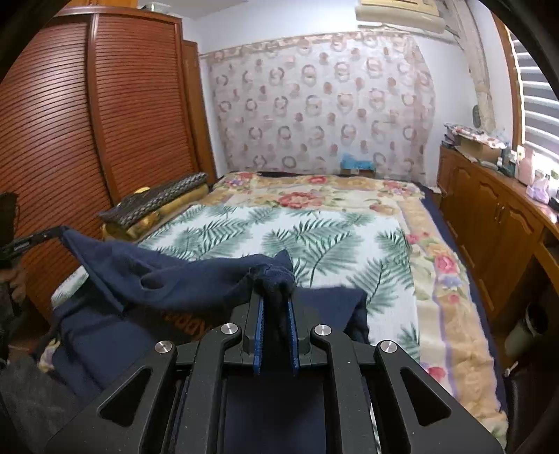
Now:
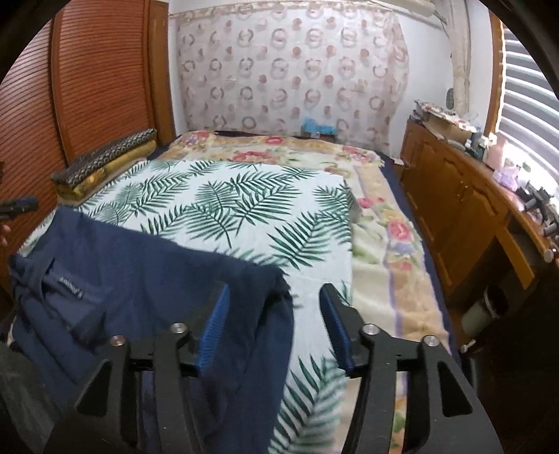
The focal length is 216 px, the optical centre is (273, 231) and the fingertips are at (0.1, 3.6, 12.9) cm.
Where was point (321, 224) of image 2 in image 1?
[386, 270]
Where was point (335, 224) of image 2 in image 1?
[399, 269]
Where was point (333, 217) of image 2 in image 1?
[396, 263]
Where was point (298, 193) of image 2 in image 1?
[361, 241]
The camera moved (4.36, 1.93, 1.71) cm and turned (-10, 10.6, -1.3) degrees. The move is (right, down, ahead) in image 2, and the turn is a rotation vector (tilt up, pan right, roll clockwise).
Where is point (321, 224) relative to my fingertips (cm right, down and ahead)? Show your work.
Match in image 1: (386, 270)
Lens distortion: too large to triangulate
Depth ≈ 29.6 cm
Right of the camera ≈ 6.8 cm
Down from the camera ≈ -1.1 cm
From the fingertips = (right, down, depth) − fingertips = (6.8, -1.1, 29.6) − (0.1, 3.6, 12.9) = (6.7, -4.7, 16.7) cm
Between the fingers? no
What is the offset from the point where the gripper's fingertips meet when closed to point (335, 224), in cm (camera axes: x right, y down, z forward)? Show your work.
Match in image 1: (399, 269)
Lens distortion: too large to triangulate
Depth ≈ 29.6 cm
Right of the camera ≈ 8.9 cm
Down from the camera ≈ -1.1 cm
From the fingertips = (right, down, depth) − fingertips = (8.9, -1.1, 29.6) − (0.1, 3.6, 12.9) = (8.8, -4.7, 16.7) cm
Between the fingers? no
